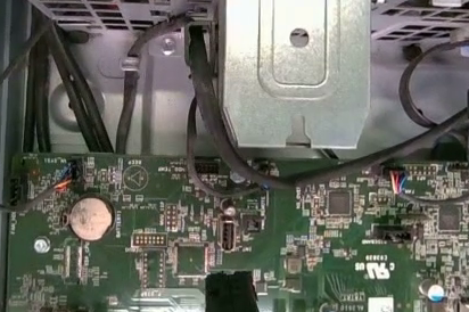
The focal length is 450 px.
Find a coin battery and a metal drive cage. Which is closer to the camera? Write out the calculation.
Coin battery: pixel (91, 218), depth ~ 21.4 cm
Metal drive cage: pixel (295, 42), depth ~ 14.9 cm
Comparison: 14.9 < 21.4
Answer: metal drive cage
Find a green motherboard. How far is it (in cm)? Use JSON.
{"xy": [329, 218], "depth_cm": 22.7}
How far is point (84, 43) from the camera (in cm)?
24.2
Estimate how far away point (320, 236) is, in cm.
22.7
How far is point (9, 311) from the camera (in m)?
0.215
